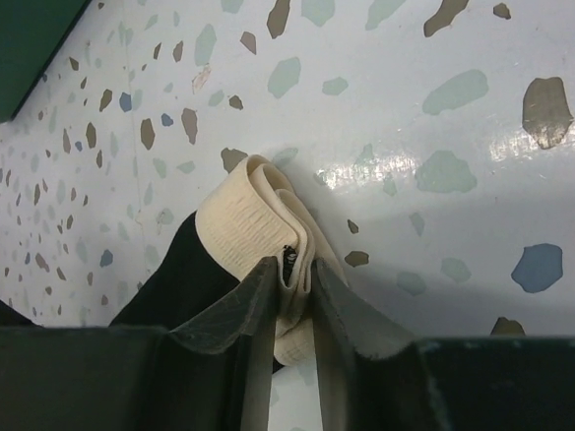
How far is point [217, 111] from me, looking through this camera? (in meters) Digits only.
Answer:
0.196
depth check: point [371, 96] vs point [16, 161], which is farther
Answer:
point [16, 161]
Which of point [25, 13] and point [214, 334] is at the greater distance from the camera?
Answer:
point [25, 13]
Less than 0.64 m between the lens and point [121, 211]?
Answer:
Yes
Camera distance of point [363, 321]? (in meters) Digits only.
Answer:
0.085
